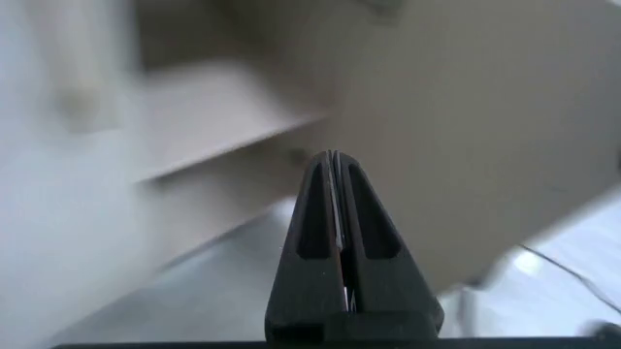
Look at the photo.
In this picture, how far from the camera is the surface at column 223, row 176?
81 centimeters
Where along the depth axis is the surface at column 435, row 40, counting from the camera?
45 centimeters
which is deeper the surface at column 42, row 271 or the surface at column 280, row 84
The surface at column 280, row 84
